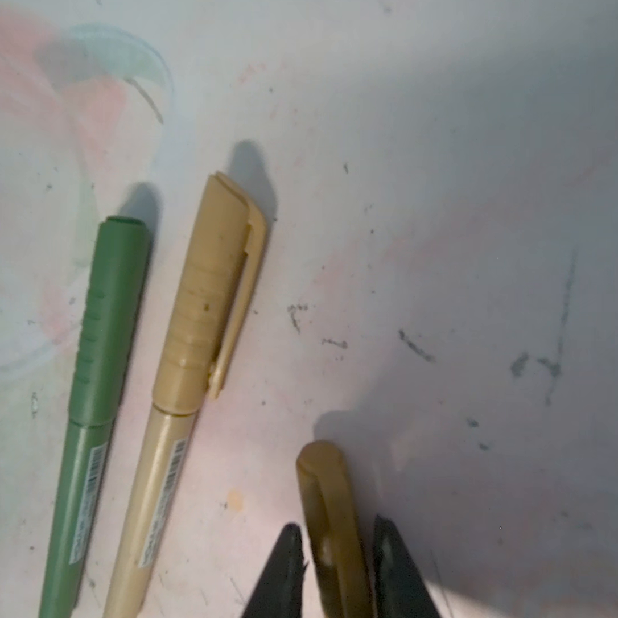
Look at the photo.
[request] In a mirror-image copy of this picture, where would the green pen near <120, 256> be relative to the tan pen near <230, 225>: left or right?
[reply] right
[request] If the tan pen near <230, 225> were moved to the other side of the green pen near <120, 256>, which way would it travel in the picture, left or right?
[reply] left
